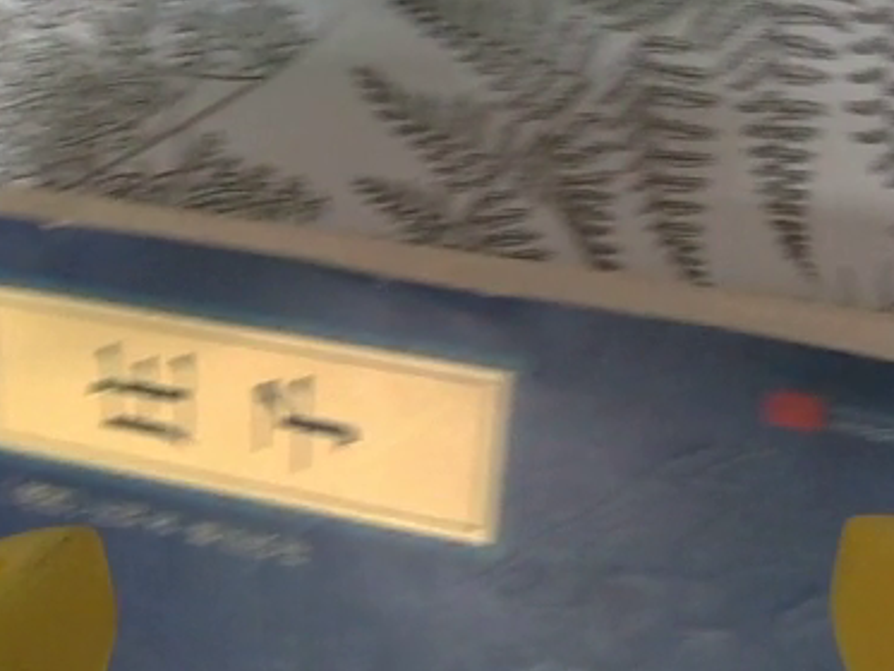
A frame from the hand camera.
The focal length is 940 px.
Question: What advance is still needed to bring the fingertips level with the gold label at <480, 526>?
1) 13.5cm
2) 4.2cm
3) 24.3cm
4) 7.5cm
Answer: 2)

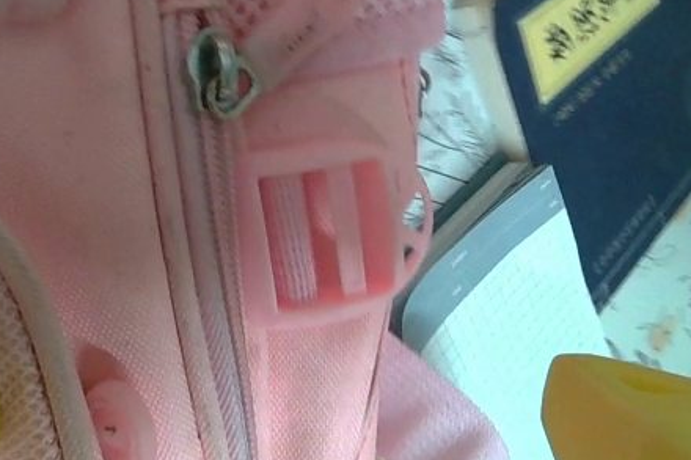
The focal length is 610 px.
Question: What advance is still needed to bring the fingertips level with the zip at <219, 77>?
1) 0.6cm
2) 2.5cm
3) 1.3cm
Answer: 2)

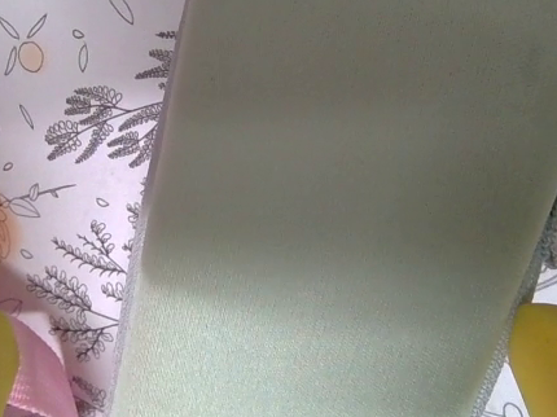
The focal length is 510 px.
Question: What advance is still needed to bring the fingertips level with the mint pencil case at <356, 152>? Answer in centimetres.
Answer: 0.9cm

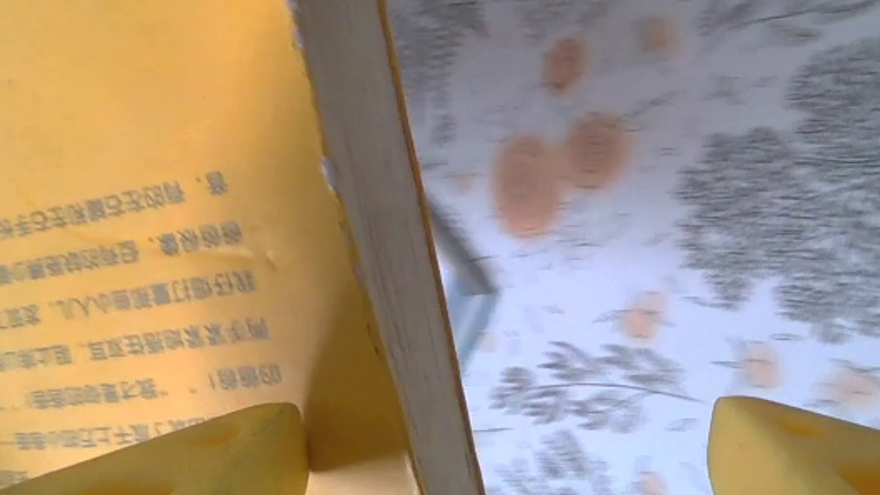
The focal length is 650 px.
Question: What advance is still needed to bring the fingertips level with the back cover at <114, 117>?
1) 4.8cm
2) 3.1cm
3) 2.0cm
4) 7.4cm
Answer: 3)

